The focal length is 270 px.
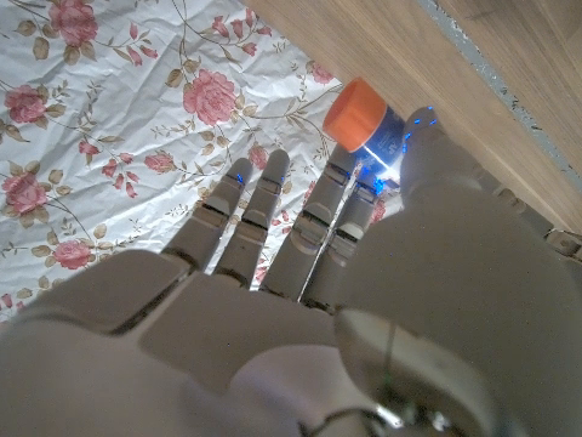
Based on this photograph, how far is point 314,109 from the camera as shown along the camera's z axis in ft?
1.696

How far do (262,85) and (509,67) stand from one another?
0.342 meters

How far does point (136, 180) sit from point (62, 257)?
0.533 ft

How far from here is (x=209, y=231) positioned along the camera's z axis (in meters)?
0.114

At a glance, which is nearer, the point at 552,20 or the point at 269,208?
the point at 269,208

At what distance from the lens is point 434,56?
0.321 m

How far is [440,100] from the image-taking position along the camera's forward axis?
40.1 centimetres

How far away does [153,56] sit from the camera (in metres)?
0.415

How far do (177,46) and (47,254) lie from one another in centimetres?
36.0

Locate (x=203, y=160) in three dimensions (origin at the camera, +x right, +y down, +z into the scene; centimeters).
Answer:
(-15.3, -9.2, 47.6)

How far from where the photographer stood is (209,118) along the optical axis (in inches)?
18.15

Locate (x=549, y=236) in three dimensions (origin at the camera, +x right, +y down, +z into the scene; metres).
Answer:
(0.187, 0.012, 0.194)

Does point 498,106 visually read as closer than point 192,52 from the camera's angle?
Yes

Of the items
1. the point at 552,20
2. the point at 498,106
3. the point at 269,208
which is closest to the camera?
the point at 269,208

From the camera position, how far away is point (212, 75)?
0.445 m

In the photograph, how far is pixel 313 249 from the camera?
120 mm

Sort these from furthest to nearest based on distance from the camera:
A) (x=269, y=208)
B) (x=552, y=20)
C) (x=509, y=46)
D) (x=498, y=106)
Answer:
(x=498, y=106)
(x=509, y=46)
(x=552, y=20)
(x=269, y=208)

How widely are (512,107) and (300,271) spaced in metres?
0.378

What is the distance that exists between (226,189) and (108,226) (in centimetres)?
41.4

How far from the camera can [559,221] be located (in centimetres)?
61.8

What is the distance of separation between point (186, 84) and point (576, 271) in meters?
0.494

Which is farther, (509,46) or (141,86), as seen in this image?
(141,86)

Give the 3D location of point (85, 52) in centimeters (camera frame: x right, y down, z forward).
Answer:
(-28.6, -21.2, 38.8)
